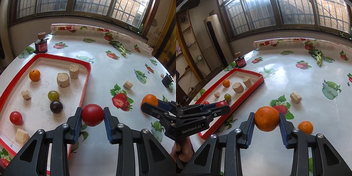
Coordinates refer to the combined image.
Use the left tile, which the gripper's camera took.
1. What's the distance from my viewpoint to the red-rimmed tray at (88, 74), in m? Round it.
0.24 metres.
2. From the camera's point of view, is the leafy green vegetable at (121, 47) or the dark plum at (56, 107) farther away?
The leafy green vegetable.
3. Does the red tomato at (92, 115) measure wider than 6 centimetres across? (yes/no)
No.
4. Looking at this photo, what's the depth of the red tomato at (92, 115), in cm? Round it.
10 centimetres.
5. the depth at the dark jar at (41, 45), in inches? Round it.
10 inches.
